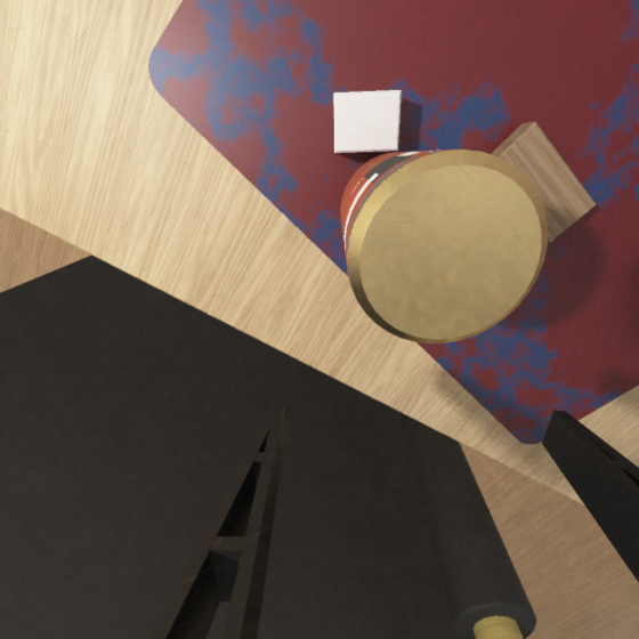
The block @ (x=547, y=177) appears at a camera distance of twenty centimetres.
In the real scene, the can @ (x=442, y=242) and point (x=502, y=503) are separated by one hundred fifty-eight centimetres, point to point.
From where the picture was taken, the can @ (x=442, y=242) is about eleven centimetres away.
The depth of point (x=195, y=446) is fifty-five centimetres.
The range from the camera to point (x=429, y=197) is eleven centimetres.
